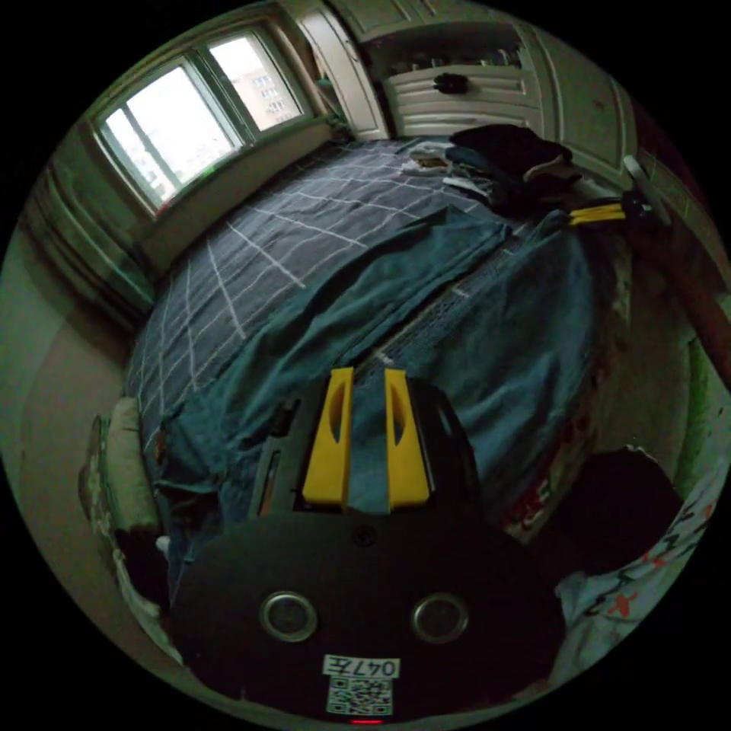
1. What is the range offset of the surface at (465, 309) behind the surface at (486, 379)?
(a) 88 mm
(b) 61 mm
(b) 61 mm
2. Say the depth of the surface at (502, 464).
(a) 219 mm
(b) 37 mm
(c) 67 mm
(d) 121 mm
(a) 219 mm
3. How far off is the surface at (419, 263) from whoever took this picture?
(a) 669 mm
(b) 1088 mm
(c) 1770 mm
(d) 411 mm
(d) 411 mm
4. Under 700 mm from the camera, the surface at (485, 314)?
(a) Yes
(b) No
(a) Yes
